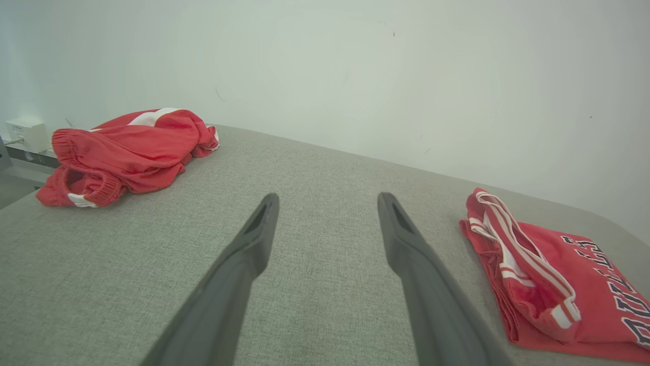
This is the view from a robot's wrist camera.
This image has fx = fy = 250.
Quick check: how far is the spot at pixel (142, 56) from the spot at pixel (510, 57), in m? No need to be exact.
The distance is about 0.90 metres.
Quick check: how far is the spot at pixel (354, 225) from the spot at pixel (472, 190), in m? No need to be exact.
The distance is about 0.30 metres.
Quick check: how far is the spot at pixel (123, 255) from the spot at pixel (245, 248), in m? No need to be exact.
The distance is about 0.20 metres.
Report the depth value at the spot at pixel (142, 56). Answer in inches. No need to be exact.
Around 24 inches.
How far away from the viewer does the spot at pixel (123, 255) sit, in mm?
Maybe 209 millimetres.
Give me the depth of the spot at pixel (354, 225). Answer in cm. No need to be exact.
That's 29 centimetres.
